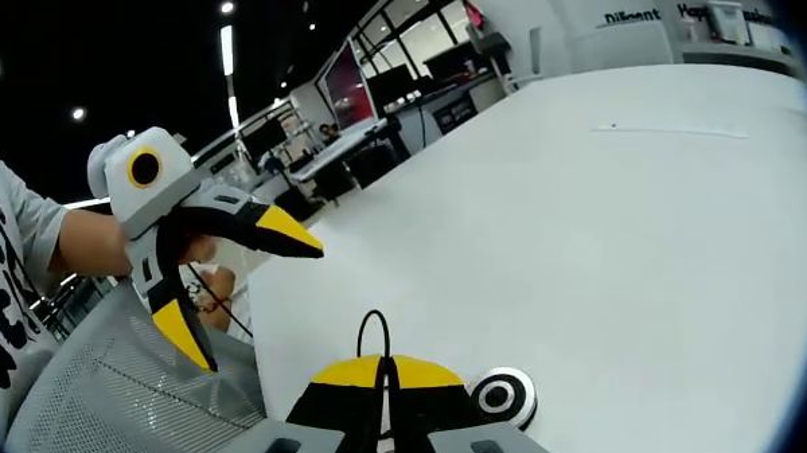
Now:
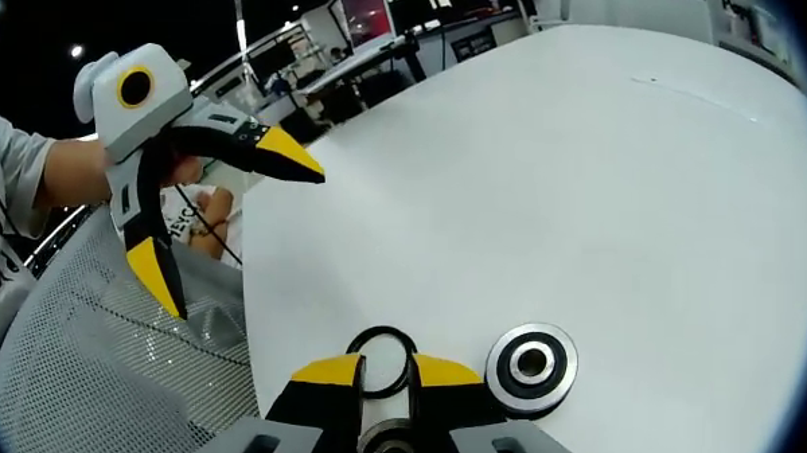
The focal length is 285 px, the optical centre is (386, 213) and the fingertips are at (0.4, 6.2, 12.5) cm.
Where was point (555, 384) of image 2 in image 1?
[516, 411]
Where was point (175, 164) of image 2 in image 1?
[189, 241]
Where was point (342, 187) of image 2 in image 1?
[341, 265]
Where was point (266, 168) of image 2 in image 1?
[269, 246]
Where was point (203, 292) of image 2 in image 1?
[217, 359]
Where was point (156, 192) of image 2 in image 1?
[175, 263]
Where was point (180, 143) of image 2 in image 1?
[191, 223]
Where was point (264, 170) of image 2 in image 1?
[267, 247]
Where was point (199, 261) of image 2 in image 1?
[211, 330]
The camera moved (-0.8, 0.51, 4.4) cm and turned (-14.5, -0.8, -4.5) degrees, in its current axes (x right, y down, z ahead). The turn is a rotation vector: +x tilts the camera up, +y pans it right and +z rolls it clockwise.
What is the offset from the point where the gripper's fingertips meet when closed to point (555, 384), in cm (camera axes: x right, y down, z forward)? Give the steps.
In image 1: (516, 411)
Lens distortion: too large to triangulate
Depth ≈ 8.6 cm
Right of the camera ≈ 6.9 cm
Down from the camera ≈ 7.0 cm
From the fingertips = (right, down, depth) − fingertips = (6.9, 7.0, 8.6) − (0.4, 6.2, 12.5) = (6.5, 0.8, -3.9) cm
Would closing now pinch that exact spot? no
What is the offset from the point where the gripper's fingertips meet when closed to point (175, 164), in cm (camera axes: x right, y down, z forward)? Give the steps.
In image 1: (189, 241)
Lens distortion: too large to triangulate
Depth ≈ 18.4 cm
Right of the camera ≈ -17.3 cm
Down from the camera ≈ -4.0 cm
From the fingertips = (right, down, depth) − fingertips = (-17.3, -4.0, 18.4) − (0.4, 6.2, 12.5) = (-17.7, -10.2, 5.9) cm
Would closing now pinch that exact spot? no
